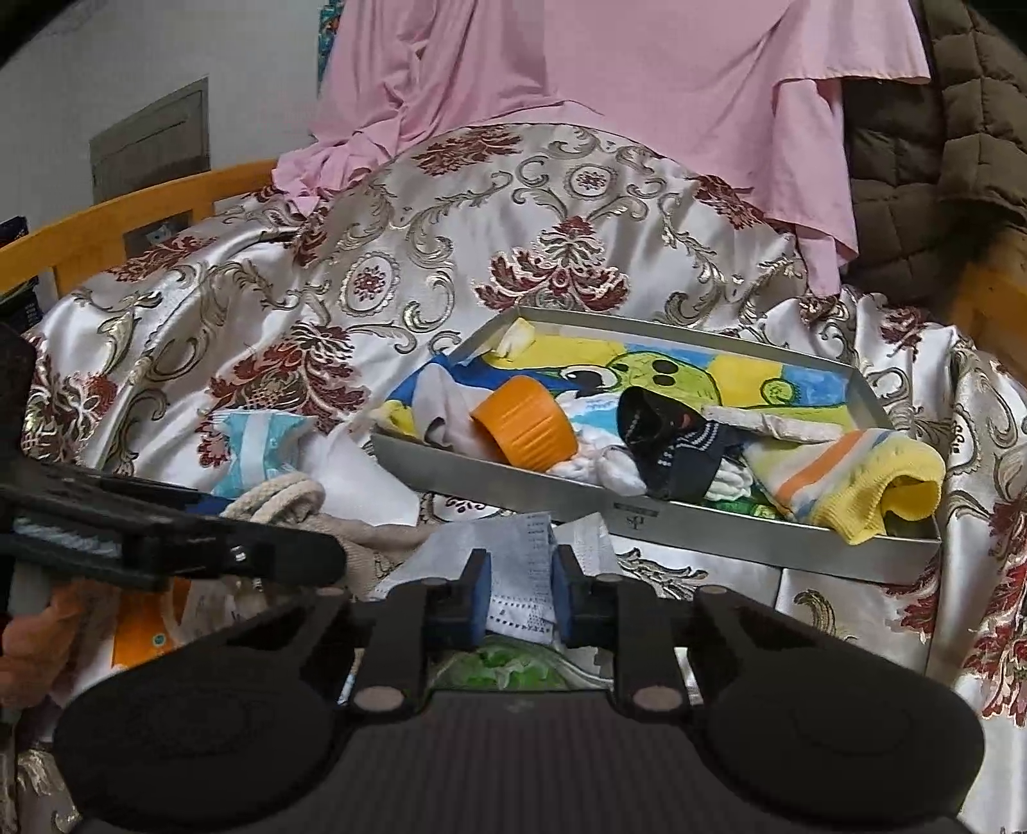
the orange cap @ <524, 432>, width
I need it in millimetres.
41 mm
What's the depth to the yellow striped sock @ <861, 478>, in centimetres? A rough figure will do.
20 cm
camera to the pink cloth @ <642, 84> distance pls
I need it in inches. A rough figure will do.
27 in
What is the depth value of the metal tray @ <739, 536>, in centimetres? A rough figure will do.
22 cm
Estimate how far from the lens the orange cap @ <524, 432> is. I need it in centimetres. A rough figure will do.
26 cm
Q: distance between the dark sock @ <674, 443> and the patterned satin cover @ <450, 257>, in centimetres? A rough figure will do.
36 cm
